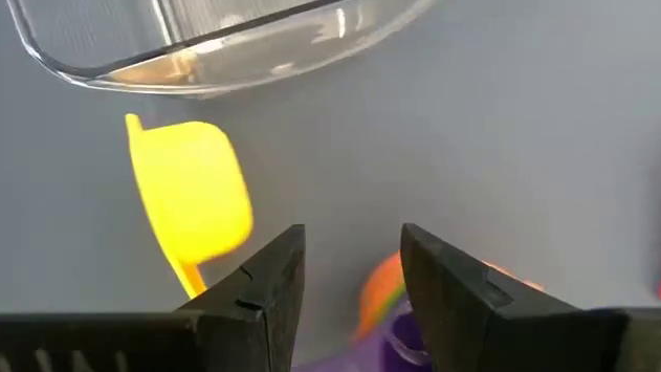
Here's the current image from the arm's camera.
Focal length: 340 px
In this picture, how far from the camera is point (470, 293)?
Answer:
7 centimetres
Can you see whether point (201, 113) or point (235, 245) is farther from the camera?
Answer:
point (201, 113)
Measure how far point (470, 293) and point (556, 170) are from each other.
Answer:
21 centimetres
For this image, determine the depth of point (556, 170).
Answer:
23 centimetres
